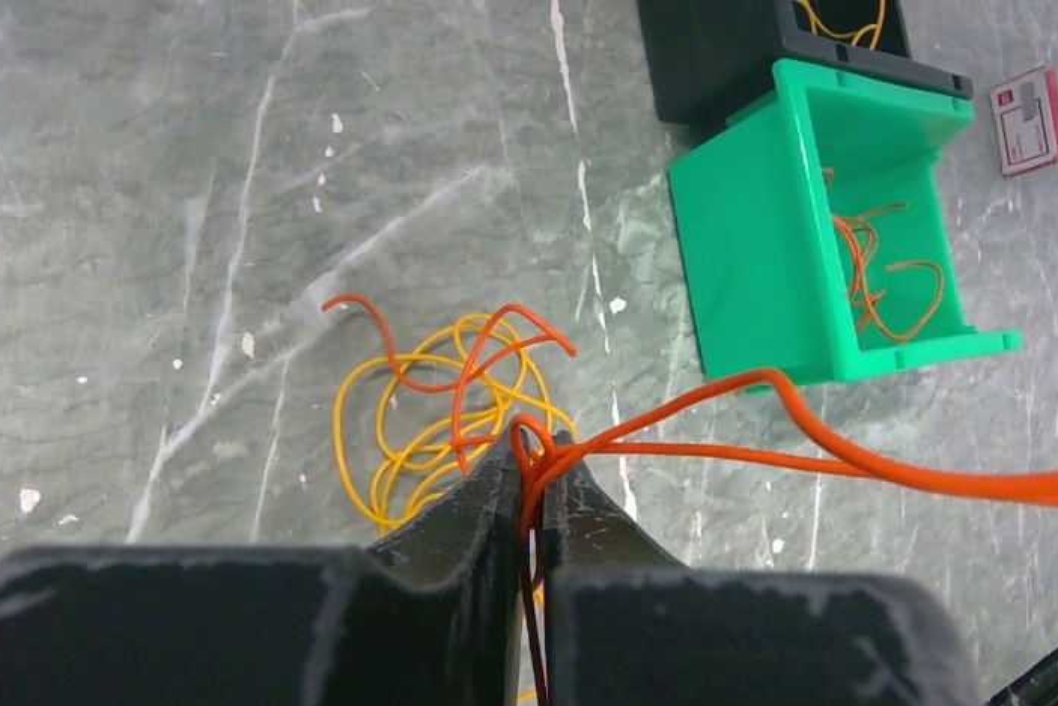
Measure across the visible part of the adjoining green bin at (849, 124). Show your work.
Actual span: about 11.8 cm
Edges: (806, 63), (866, 377)
Apparent span = sqrt((866 - 806)^2 + (377 - 63)^2) = 320 px
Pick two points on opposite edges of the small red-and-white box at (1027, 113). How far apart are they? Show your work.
Actual span: about 7.1 cm
Edges: (1021, 75), (1036, 167)
Apparent span = sqrt((1036 - 1021)^2 + (167 - 75)^2) = 93 px
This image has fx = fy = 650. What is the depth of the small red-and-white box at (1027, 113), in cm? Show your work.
Distance from the camera = focal length * actual span / apparent span = 650 * 7.1 / 93 = 49.6 cm
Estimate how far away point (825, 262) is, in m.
0.229
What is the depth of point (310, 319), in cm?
21.0
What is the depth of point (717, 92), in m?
0.271
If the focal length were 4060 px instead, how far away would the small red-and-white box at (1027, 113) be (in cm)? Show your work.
Distance from the camera = focal length * actual span / apparent span = 4060 * 7.1 / 93 = 310.0 cm
